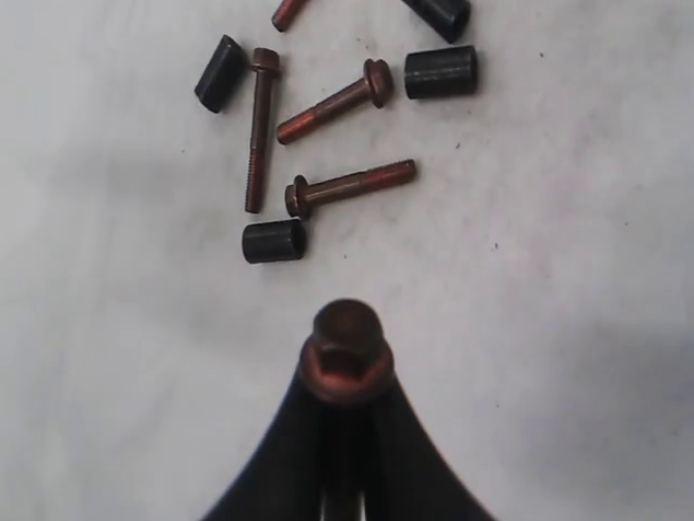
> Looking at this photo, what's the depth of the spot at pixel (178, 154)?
30.7 cm.
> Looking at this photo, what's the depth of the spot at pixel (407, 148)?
25.0 cm.
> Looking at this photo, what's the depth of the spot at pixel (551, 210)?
22.6 cm.
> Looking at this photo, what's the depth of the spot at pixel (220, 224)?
29.7 cm.
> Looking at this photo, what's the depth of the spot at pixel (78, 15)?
33.1 cm.
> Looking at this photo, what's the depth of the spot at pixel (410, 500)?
7.8 cm.
